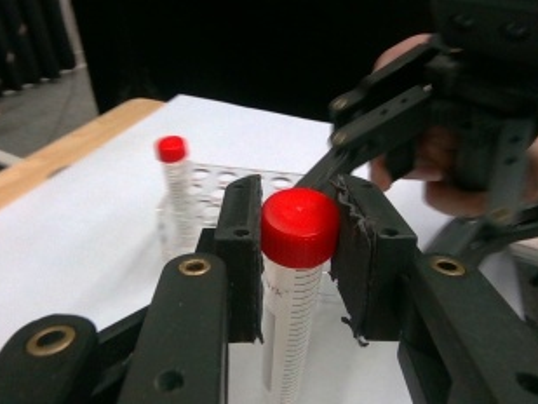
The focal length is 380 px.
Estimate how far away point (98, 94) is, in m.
1.470
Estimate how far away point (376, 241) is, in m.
0.073
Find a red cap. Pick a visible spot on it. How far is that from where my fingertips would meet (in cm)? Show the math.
Where the fingertips would meet: pixel (297, 217), depth: about 11.2 cm
Red cap: pixel (300, 220), depth: about 8.6 cm
Forward = object depth - fingertip depth = 8.6 - 11.2 = -2.6 cm
Right of the fingertips: about -0.2 cm
Down from the fingertips: about -0.1 cm
Total distance = sqrt(forward^2 + right^2 + down^2) = sqrt((-2.6)^2 + (-0.2)^2 + (-0.1)^2) = 2.6 cm
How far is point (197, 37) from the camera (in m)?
1.268
